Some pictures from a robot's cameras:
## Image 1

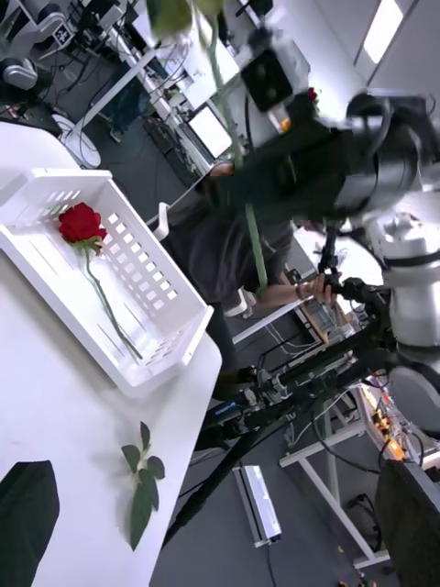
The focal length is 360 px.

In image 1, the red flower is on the left.
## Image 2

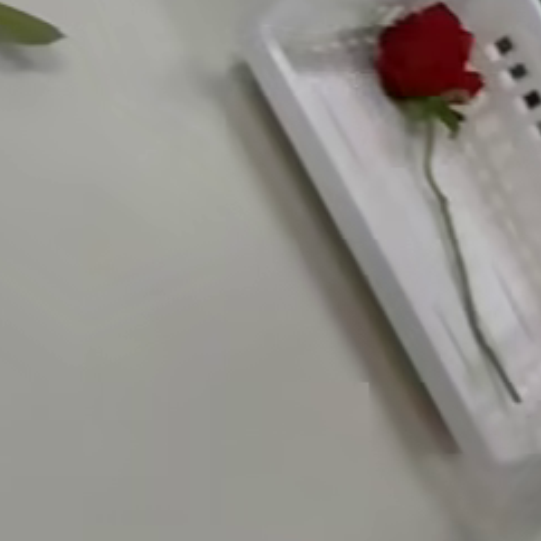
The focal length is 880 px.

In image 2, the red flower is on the right.
